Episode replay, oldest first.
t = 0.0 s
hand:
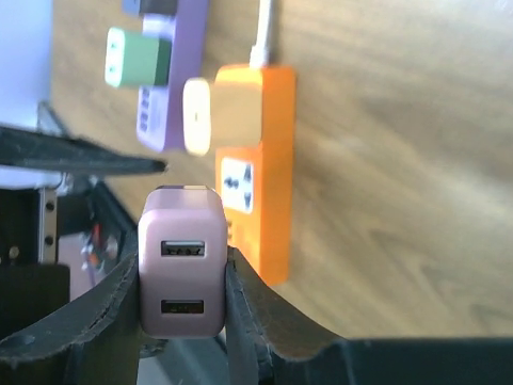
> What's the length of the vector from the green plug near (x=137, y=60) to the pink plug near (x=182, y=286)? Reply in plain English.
They're about 260 mm apart.
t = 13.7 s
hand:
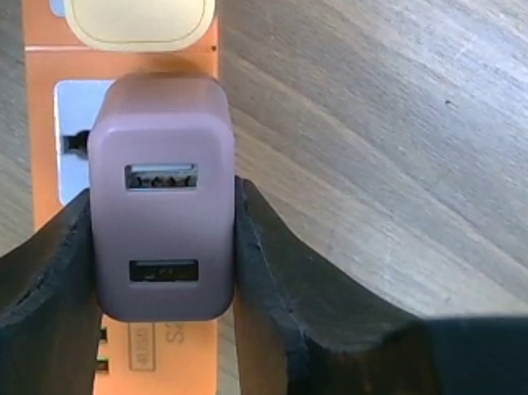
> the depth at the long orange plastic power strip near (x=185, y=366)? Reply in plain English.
It's 159 mm away.
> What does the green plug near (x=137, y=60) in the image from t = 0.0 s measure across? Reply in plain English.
51 mm, roughly.
